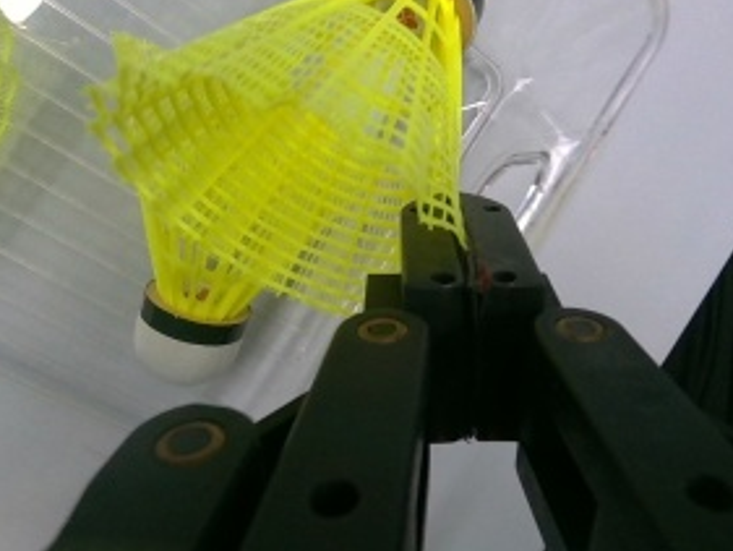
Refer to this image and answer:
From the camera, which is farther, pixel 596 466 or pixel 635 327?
pixel 635 327

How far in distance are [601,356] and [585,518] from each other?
21 mm

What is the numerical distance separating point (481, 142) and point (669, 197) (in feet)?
0.247

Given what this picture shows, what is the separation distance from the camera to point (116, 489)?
0.183 feet

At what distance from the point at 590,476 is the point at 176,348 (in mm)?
102

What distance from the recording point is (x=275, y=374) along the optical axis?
17.6 cm

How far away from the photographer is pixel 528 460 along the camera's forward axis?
0.278ft

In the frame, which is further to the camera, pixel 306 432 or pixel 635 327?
pixel 635 327

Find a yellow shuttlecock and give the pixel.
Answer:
[298, 150]

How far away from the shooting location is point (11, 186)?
0.508 ft

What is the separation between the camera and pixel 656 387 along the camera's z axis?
0.064 metres

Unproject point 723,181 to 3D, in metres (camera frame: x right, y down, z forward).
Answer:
(0.132, -0.035, 0.197)

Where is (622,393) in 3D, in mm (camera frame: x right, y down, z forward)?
(30, 14, 63)

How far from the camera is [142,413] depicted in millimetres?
171

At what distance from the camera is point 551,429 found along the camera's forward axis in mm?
74

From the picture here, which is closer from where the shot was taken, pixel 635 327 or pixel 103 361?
pixel 103 361

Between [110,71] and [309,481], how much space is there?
137 mm

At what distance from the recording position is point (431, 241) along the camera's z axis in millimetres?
101
